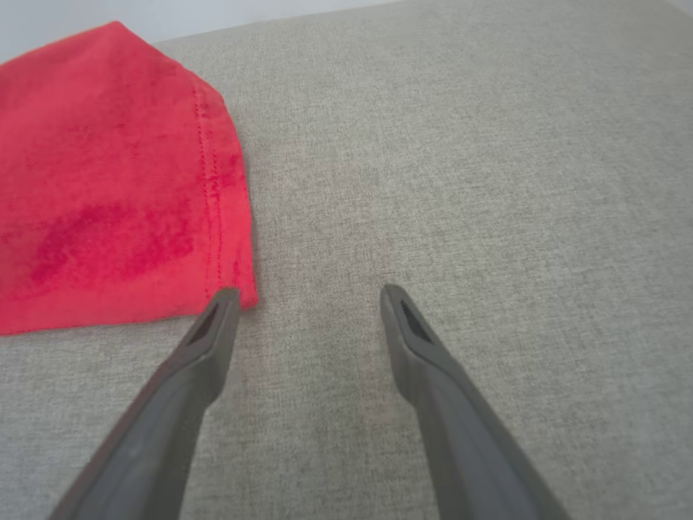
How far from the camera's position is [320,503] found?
0.309ft

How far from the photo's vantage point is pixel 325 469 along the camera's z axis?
9.8cm

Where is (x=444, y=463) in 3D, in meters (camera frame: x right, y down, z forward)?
(0.019, 0.039, 0.065)

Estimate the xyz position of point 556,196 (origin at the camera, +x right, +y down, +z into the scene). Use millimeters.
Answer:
(87, -26, 152)

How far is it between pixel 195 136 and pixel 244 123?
46 millimetres

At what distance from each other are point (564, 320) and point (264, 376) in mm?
103

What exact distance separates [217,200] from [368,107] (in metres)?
0.10

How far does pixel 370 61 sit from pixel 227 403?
21.0 cm

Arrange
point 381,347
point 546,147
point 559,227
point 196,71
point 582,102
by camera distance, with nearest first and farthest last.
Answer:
point 381,347 → point 559,227 → point 546,147 → point 582,102 → point 196,71

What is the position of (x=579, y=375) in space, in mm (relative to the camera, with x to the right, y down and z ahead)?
(73, 37, 112)

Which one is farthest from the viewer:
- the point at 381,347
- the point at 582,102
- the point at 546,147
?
the point at 582,102

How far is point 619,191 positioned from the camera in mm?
153

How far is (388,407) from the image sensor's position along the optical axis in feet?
0.35

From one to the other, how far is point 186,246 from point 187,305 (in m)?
0.02

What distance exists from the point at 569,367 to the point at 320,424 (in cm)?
8.1

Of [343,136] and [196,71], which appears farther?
[196,71]

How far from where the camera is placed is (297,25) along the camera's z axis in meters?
0.28

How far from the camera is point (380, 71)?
215 mm

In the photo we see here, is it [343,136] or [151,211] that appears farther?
[343,136]

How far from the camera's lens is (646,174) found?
16.0 cm

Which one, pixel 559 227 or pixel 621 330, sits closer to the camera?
pixel 621 330

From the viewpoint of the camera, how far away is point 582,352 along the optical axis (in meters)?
0.12

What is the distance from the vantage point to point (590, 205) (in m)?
0.15
